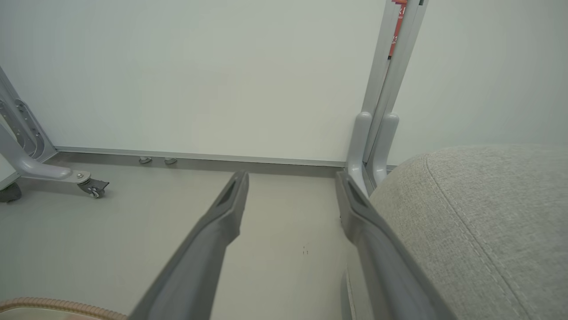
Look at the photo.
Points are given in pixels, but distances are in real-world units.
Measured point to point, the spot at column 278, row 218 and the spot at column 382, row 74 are forty-three centimetres apart.
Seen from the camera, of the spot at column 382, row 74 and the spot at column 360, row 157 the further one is the spot at column 360, row 157.
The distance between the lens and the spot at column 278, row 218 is fifty-six centimetres.
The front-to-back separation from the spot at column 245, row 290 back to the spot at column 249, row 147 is twenty centimetres.
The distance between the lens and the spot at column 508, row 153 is twenty-one centimetres.
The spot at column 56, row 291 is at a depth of forty-one centimetres.
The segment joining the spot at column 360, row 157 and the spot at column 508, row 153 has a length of thirty-nine centimetres.
